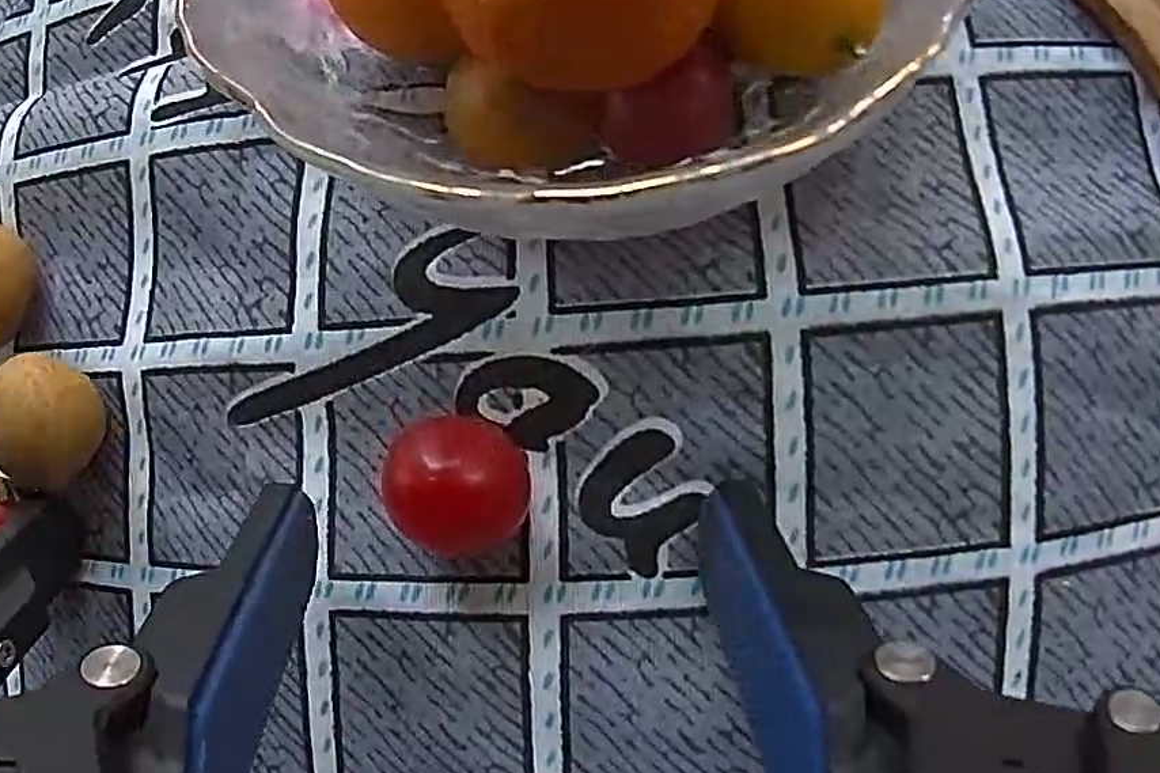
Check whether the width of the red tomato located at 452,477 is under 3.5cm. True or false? true
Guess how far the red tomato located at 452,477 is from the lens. 11.7cm
